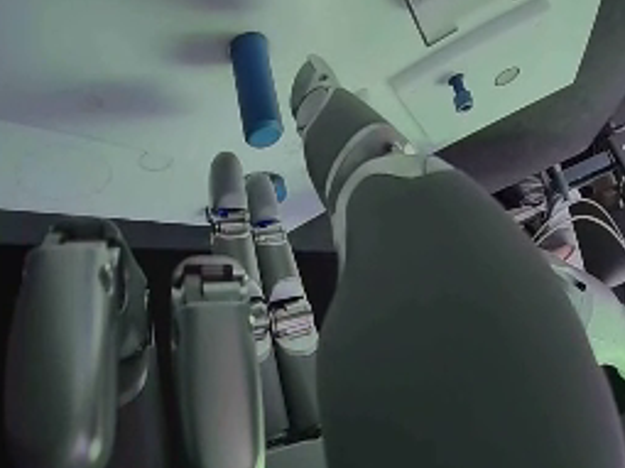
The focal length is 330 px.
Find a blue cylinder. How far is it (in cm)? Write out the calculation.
Pixel: (251, 50)
Edge pixels: (246, 33), (265, 146)
Span in the image = sqrt((265 - 246)**2 + (146 - 33)**2) = 115 px
Physical span ~ 4.5 cm
Distance from the camera = focal length * physical span / span in the image = 330 * 4.5 / 115 = 12.9 cm
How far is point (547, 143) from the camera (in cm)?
47.3
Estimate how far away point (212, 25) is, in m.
0.123
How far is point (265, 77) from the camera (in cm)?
12.2
